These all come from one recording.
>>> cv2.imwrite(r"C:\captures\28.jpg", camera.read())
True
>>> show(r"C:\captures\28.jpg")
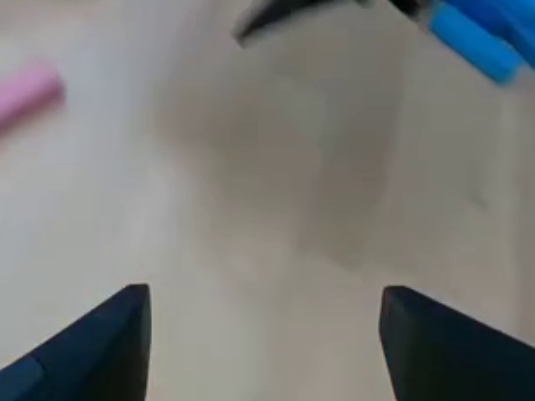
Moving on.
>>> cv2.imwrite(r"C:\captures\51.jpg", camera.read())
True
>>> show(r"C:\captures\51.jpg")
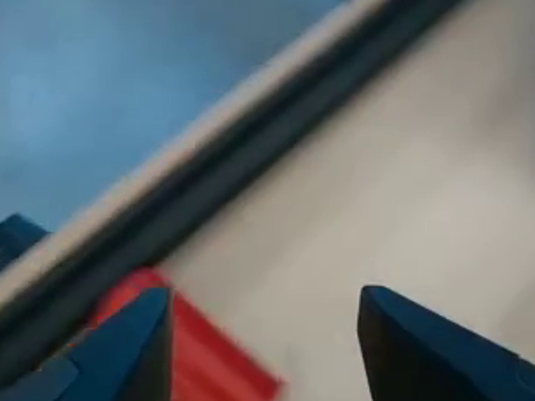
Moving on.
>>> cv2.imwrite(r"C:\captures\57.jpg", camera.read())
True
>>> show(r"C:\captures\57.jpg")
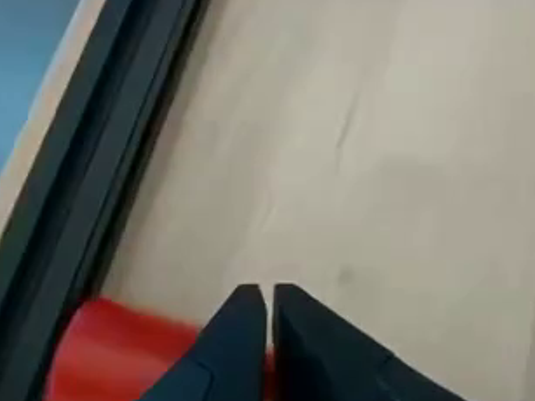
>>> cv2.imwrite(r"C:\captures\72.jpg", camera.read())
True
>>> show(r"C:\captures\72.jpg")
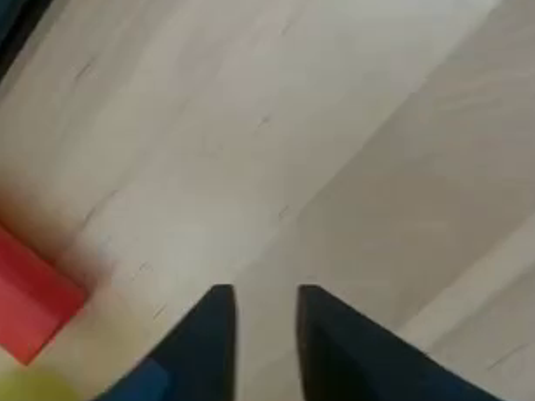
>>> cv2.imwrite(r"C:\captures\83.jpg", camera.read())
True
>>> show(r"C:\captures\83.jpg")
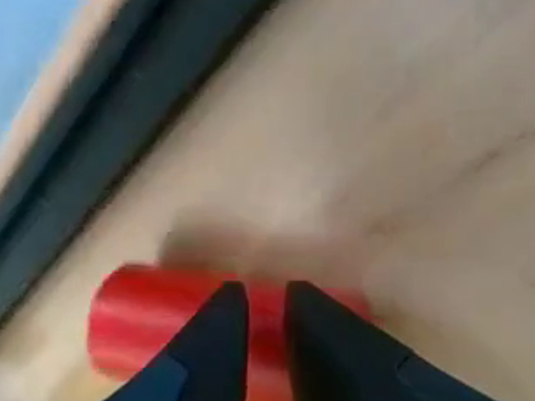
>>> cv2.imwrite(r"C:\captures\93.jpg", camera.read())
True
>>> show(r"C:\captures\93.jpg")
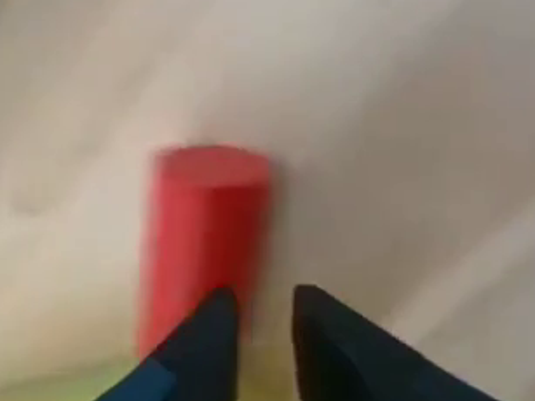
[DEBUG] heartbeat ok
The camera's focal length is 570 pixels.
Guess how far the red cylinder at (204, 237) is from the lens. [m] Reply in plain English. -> 0.134 m from the camera.
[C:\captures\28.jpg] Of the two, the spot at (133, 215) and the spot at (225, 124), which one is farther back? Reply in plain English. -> the spot at (225, 124)
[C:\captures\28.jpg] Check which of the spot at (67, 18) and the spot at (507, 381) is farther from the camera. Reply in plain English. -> the spot at (67, 18)
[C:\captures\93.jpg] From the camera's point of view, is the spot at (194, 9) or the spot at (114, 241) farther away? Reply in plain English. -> The spot at (114, 241) is deeper.
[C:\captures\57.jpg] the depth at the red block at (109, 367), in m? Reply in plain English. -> Its depth is about 0.102 m.
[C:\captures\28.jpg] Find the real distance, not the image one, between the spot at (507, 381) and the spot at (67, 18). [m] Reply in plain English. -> 0.390 m
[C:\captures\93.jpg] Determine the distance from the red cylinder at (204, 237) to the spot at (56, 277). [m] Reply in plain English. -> Straight line: 0.067 m.
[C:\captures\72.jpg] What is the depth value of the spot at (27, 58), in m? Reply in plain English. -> The depth is 0.169 m.
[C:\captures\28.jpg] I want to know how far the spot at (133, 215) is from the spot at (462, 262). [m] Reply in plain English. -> Best guess: 0.206 m.
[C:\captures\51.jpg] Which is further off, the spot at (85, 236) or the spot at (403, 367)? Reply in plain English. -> The farther one is the spot at (85, 236).
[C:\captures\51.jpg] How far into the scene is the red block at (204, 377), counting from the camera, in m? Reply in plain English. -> That's 0.165 m.
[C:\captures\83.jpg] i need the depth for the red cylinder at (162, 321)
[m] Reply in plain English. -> The camera is 0.119 m from the red cylinder at (162, 321).
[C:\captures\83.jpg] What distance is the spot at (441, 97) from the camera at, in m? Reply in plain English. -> The depth is 0.105 m.
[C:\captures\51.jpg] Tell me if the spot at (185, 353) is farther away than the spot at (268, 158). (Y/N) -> N.
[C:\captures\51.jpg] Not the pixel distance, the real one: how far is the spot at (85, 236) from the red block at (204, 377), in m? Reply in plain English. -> 0.063 m
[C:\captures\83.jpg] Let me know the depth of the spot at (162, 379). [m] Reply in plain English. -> I'd estimate 0.066 m.
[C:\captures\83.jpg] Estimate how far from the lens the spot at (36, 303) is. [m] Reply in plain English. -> I'd say 0.168 m.
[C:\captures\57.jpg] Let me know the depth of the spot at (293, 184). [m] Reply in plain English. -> Looks like 0.140 m.
